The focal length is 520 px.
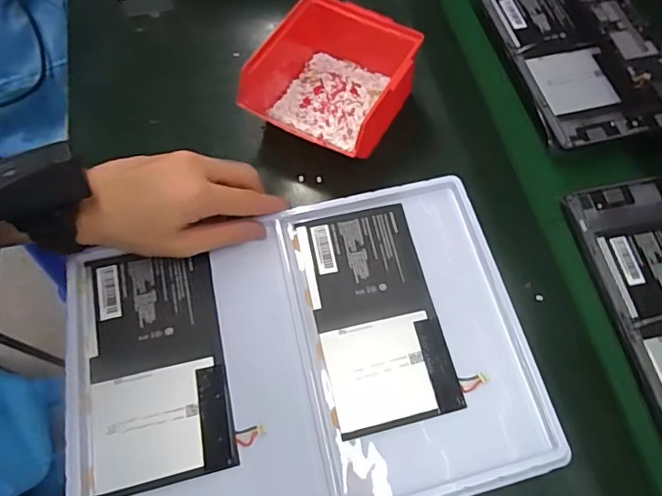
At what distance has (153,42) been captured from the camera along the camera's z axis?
1.850 ft

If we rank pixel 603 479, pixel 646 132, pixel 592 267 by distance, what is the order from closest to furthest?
pixel 603 479 < pixel 592 267 < pixel 646 132

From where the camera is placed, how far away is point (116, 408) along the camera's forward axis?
0.37 m

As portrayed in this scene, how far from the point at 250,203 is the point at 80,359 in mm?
164

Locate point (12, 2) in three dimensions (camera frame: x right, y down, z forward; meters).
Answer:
(-0.381, -0.296, 0.675)

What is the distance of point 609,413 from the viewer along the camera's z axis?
35.9cm

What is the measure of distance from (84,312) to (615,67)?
52.6 cm

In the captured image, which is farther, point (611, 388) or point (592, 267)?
point (592, 267)

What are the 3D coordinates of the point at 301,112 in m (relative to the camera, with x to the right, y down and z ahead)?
(-0.026, -0.128, 0.498)

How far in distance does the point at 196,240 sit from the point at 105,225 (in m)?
0.06

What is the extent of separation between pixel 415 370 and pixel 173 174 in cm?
22.2

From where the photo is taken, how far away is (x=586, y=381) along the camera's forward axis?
37.3 cm

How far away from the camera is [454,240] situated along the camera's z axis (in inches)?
16.36

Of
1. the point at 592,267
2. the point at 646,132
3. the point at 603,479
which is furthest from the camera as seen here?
the point at 646,132

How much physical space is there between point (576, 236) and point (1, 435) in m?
0.43

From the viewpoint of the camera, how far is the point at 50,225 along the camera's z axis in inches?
14.15

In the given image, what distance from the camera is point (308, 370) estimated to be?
1.236ft

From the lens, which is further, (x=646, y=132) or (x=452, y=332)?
(x=646, y=132)

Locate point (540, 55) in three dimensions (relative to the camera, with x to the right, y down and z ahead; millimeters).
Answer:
(211, -193, 505)

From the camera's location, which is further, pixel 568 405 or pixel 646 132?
pixel 646 132

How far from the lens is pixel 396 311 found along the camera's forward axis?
39.0cm

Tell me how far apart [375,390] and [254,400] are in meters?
0.09

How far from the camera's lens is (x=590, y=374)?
374 mm
